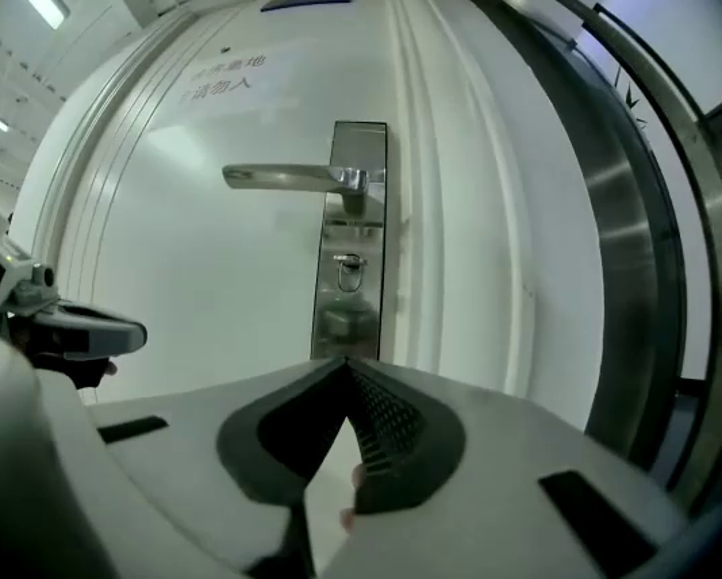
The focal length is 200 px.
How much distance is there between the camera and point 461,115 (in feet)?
0.594

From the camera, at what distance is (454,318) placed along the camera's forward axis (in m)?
0.181

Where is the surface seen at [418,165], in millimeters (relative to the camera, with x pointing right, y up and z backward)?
(65, 133, -196)

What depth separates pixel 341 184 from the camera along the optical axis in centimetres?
15.8

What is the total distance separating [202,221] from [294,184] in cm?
16.0

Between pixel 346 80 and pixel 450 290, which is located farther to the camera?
pixel 346 80

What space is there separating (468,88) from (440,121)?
81mm

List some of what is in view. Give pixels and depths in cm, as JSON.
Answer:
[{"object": "key", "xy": [346, 271], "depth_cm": 20.9}, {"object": "lever handle", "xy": [291, 176], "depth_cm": 15.2}]

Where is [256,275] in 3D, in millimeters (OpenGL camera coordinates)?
(-118, 14, -214)

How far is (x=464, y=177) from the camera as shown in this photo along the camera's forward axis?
7.16 inches

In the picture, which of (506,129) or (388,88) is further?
(388,88)

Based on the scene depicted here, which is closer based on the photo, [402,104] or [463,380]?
[463,380]

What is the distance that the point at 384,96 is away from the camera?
9.12 inches

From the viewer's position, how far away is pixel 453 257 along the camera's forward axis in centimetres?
18.4

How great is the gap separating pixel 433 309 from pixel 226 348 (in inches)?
9.00

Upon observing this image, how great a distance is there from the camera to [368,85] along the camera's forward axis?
23.2 centimetres

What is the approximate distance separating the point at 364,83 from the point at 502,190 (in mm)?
274

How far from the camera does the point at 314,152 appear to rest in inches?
8.80
